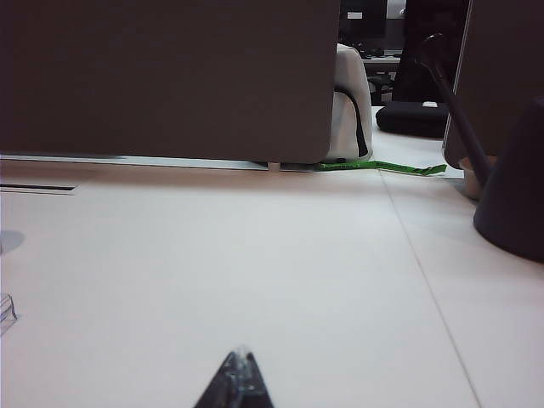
(1) closest to cam between the spot at pixel (x=379, y=70) and the spot at pixel (x=293, y=82)?
Solution: the spot at pixel (x=293, y=82)
(2) How far is the spot at pixel (x=201, y=194) from where the picture was taken, in centimetres?
Solution: 62.4 centimetres
(3) How much distance separates the camera from the spot at pixel (x=503, y=76), in centimetres?
Solution: 61.4 centimetres
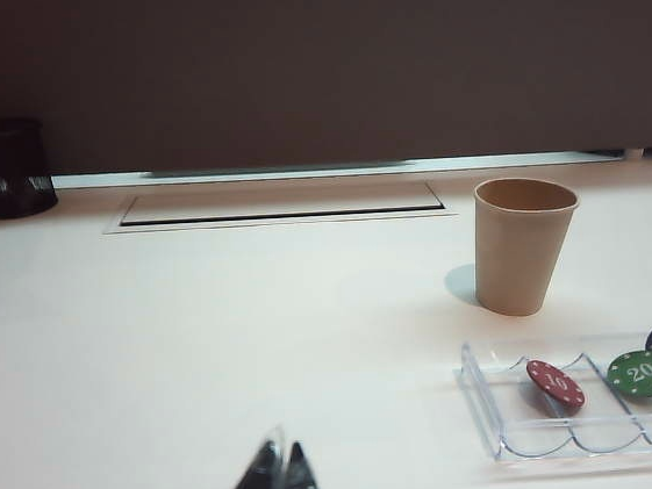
(4) closest to cam between the spot at pixel (x=177, y=107) and the spot at pixel (x=542, y=224)?
Solution: the spot at pixel (x=542, y=224)
(5) How far is the spot at pixel (x=227, y=49) from where the picture was taken, in centimetres?
Solution: 62.3 centimetres
(6) How much distance separates the camera from the spot at pixel (x=293, y=80), in centimetres?
Solution: 64.7 centimetres
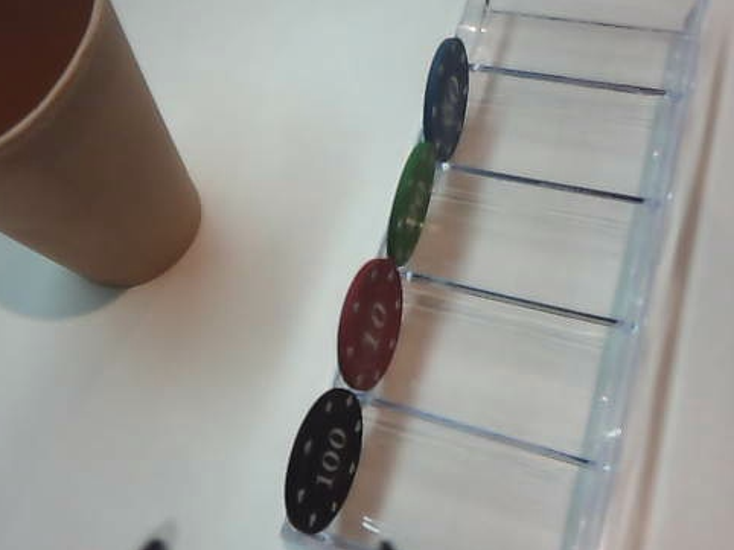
(7) closest to cam between the spot at pixel (x=78, y=436) and the spot at pixel (x=346, y=104)?
Solution: the spot at pixel (x=78, y=436)
(8) How far is the spot at pixel (x=643, y=104) from where the picture was taken, in centimetres?
Solution: 23.9 centimetres
(9) How much distance separates the camera from the spot at pixel (x=340, y=416), in centimetres?
Solution: 18.2 centimetres
